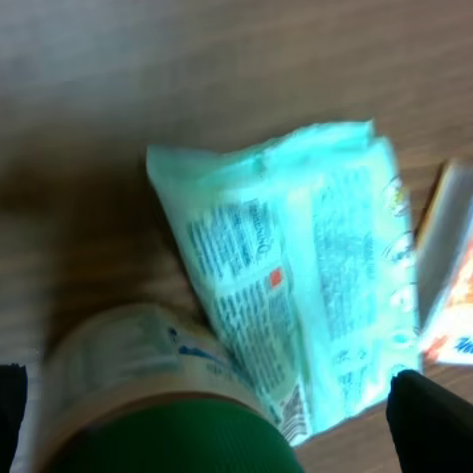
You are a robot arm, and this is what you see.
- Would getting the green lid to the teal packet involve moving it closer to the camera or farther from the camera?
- farther
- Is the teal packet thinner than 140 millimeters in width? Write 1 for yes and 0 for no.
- 1
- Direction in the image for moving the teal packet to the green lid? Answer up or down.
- down
